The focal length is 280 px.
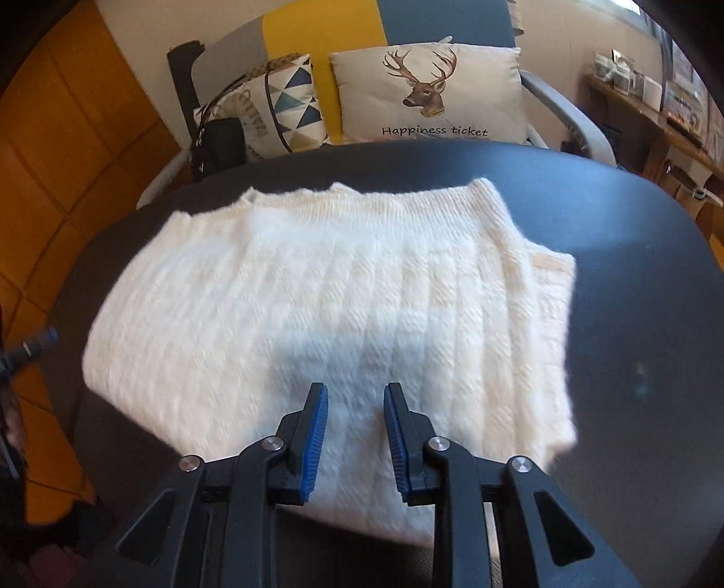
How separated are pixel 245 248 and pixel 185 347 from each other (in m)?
0.10

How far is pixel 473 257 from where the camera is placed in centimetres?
16.9

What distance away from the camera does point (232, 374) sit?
16.1 cm

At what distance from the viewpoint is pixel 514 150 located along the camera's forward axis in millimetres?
254

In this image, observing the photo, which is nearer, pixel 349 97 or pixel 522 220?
pixel 522 220

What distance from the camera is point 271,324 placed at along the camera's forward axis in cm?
17.3

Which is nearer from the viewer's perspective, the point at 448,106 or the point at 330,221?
the point at 330,221

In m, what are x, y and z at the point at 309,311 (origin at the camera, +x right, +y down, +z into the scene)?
(-0.029, -0.003, 0.171)

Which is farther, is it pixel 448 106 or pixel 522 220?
pixel 448 106

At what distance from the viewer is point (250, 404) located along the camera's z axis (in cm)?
14.9

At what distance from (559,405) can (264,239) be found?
24.8 cm

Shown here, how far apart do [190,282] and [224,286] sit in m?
0.05

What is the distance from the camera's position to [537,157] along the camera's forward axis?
241mm

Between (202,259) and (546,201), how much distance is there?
336 mm

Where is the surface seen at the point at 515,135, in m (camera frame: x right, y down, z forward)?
(0.406, -0.463, 0.516)

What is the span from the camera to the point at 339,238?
0.674 feet

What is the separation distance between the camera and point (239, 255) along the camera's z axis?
22.0 cm

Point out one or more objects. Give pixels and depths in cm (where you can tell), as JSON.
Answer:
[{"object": "round dark grey table", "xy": [634, 281]}, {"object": "triangle-patterned cushion", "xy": [290, 104], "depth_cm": 59.4}]
